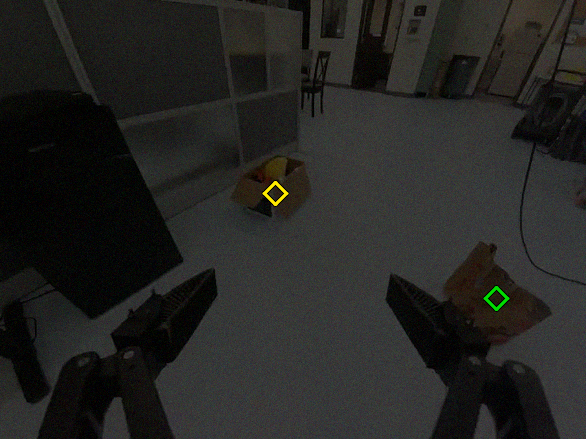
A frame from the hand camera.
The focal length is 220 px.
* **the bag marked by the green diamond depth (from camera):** 0.87 metres.
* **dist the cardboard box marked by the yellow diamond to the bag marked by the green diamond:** 1.24 metres.
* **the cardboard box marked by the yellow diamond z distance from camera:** 1.46 metres.
